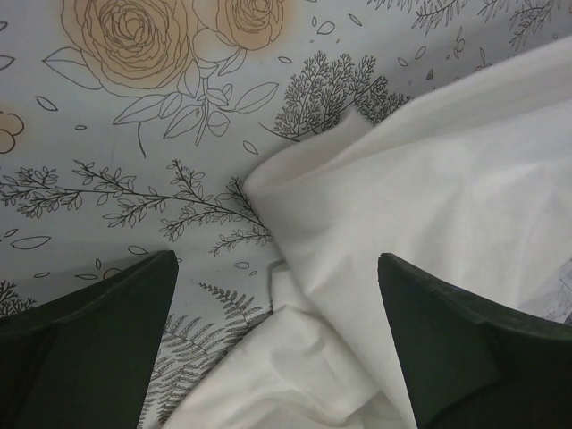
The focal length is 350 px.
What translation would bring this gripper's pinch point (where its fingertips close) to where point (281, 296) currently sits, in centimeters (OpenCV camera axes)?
(0.3, 2.6, 4.6)

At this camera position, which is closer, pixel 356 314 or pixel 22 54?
pixel 22 54

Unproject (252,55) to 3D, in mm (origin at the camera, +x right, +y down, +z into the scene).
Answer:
(-10, -61, 130)

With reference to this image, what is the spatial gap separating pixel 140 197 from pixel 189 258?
0.037m

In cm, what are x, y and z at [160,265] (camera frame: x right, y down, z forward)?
(-4.4, 1.8, 13.1)

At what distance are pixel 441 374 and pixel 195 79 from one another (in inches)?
4.73

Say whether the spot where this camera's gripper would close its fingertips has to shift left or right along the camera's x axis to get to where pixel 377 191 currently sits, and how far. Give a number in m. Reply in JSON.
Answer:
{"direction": "right", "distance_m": 0.052}

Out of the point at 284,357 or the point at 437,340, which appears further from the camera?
the point at 284,357

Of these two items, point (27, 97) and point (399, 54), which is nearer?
point (27, 97)

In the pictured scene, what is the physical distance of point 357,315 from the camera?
198 mm

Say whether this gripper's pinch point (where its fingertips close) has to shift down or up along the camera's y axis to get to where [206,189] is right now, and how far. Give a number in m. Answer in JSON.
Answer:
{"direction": "up", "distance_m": 0.030}

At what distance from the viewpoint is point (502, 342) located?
0.218ft

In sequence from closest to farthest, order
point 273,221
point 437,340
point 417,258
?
point 437,340 < point 273,221 < point 417,258

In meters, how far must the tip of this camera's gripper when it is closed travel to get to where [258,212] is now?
0.026

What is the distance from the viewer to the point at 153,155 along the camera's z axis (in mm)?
128

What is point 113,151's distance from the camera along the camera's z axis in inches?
4.76

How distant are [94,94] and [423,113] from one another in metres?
0.132

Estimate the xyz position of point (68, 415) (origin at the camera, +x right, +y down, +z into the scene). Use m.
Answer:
(-0.046, 0.043, 0.076)

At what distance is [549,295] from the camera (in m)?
0.488

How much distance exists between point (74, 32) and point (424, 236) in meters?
0.199

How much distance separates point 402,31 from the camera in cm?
16.0

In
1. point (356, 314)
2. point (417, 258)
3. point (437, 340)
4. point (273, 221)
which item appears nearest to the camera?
point (437, 340)

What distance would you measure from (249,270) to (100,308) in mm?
94

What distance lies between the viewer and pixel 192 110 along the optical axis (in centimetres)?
12.8

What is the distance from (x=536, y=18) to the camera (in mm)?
205

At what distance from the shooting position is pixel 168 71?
118 millimetres
